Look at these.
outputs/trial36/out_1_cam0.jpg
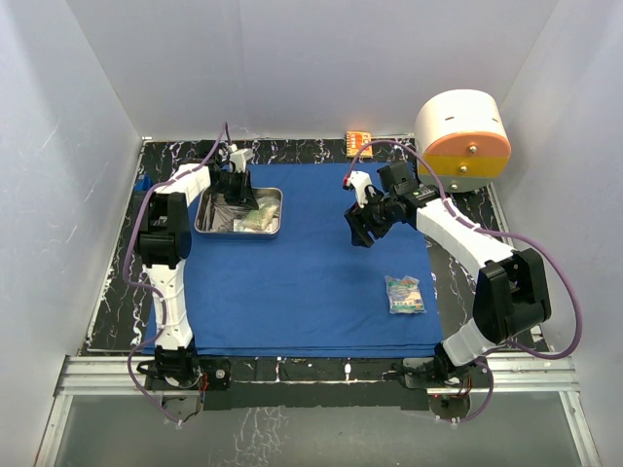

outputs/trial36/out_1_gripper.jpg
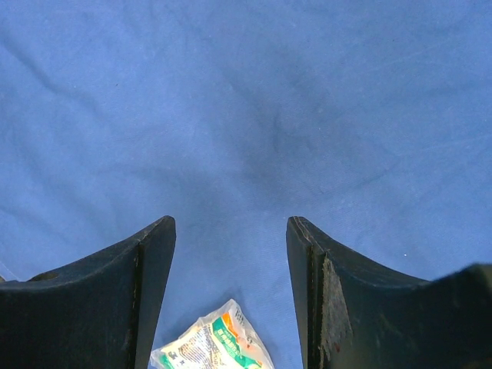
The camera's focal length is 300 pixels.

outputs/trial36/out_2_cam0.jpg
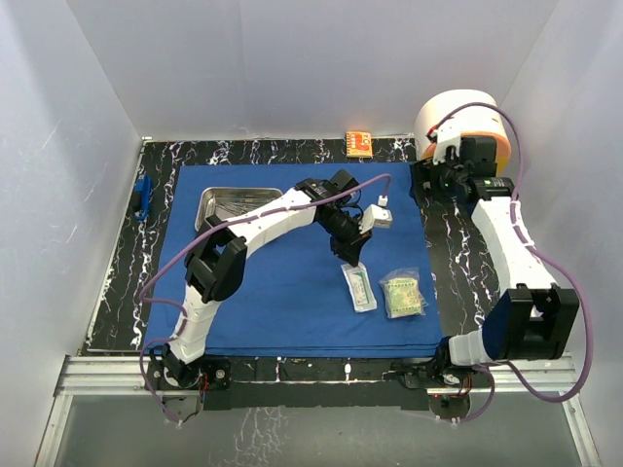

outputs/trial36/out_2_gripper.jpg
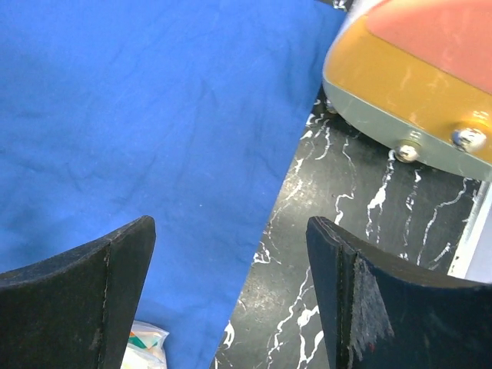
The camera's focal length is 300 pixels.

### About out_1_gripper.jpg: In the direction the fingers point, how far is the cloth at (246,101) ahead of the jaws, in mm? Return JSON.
{"result_mm": 116}

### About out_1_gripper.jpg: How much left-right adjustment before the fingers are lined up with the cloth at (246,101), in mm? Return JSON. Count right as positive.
{"right_mm": 10}

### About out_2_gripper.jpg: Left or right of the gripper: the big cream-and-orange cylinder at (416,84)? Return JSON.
{"result": "right"}

